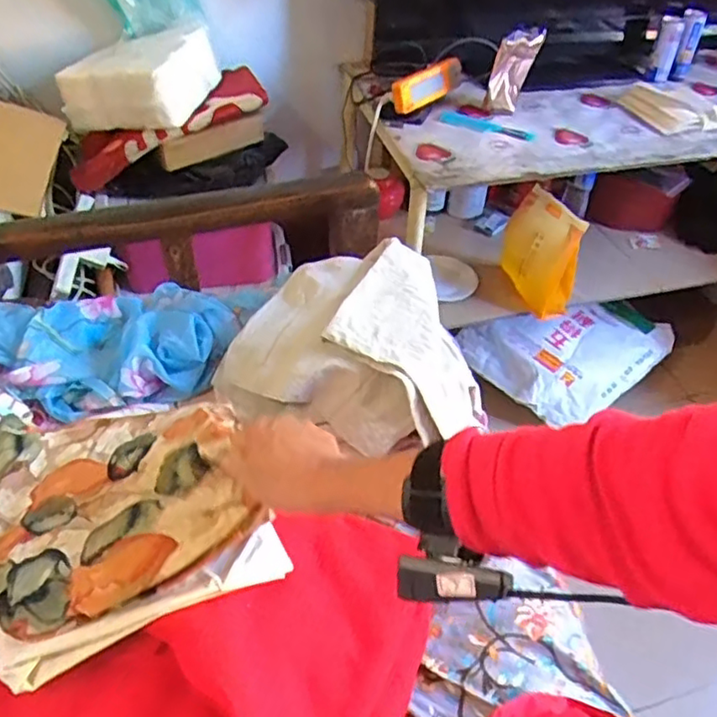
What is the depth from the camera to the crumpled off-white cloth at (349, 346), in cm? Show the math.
Edge pixels: (219, 398), (446, 329)
Physical span across the view ≈ 28.6 cm
Span in the image = sqrt((446 - 219)^2 + (398 - 329)^2) = 237 px
Focal length ≈ 650 px
Depth = focal length * physical span / span in the image = 650 * 28.6 / 237 = 78.4 cm
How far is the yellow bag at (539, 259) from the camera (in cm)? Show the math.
Edge pixels: (555, 197), (528, 308)
Physical span across the view ≈ 24.8 cm
Span in the image = sqrt((555 - 528)^2 + (308 - 197)^2) = 114 px
Depth = focal length * physical span / span in the image = 650 * 24.8 / 114 = 141.4 cm
